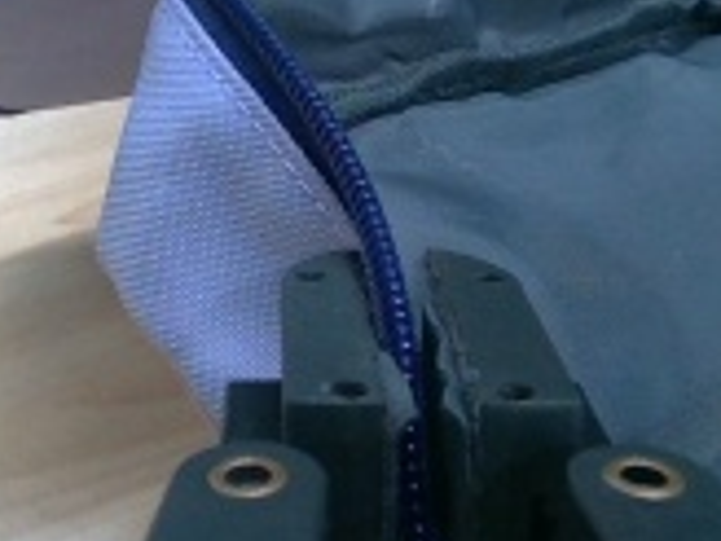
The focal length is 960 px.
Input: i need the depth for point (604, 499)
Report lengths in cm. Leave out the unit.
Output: 7.1
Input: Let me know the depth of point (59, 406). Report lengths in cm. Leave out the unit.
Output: 22.5
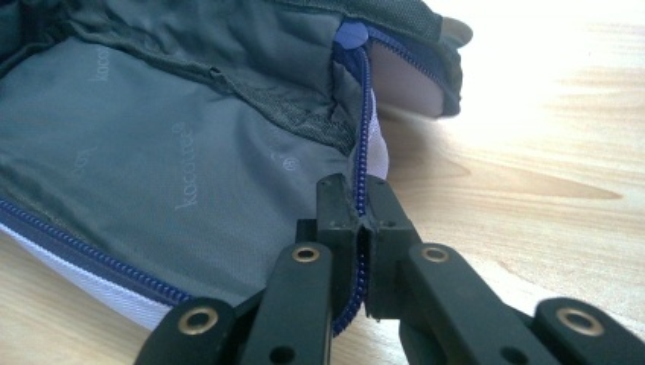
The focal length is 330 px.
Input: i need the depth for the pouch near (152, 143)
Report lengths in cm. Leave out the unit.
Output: 14.1
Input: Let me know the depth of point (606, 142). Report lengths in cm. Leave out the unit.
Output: 18.5
